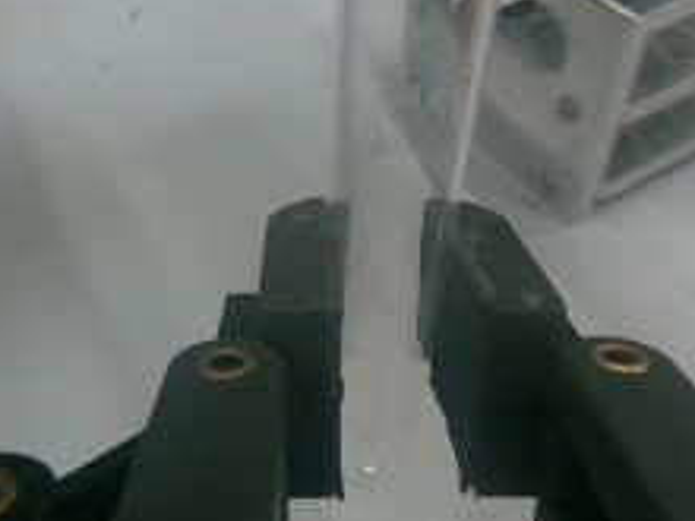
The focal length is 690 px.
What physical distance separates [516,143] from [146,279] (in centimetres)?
12.8

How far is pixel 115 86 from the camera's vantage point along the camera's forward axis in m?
0.281

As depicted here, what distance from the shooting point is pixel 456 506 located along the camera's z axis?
163 mm

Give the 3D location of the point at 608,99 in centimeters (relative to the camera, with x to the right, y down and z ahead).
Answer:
(7.0, -4.3, 18.5)

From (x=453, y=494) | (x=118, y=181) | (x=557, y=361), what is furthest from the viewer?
(x=118, y=181)

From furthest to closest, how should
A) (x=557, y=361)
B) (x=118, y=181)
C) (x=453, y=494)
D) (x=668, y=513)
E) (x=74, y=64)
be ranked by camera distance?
(x=74, y=64)
(x=118, y=181)
(x=453, y=494)
(x=557, y=361)
(x=668, y=513)

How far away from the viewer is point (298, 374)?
0.079m

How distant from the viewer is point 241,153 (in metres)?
0.250

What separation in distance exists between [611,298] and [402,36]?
156mm

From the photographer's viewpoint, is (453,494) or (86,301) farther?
(86,301)

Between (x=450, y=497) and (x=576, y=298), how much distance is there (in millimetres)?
73

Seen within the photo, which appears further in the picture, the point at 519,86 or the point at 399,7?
the point at 519,86

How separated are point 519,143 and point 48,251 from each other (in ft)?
0.521

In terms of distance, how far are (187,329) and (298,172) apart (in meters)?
0.073

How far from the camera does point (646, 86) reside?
19.6cm

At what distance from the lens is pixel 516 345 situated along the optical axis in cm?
7.6

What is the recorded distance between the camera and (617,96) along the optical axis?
184 millimetres

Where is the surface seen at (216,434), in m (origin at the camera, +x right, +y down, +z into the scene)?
(-0.012, 0.016, 0.064)

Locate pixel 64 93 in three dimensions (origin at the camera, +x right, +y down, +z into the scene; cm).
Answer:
(-11.7, -6.9, 27.9)

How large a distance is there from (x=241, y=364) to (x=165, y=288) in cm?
14.3

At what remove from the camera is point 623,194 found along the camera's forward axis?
0.229 meters

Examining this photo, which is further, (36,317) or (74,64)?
(74,64)

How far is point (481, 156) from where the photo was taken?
0.244 metres
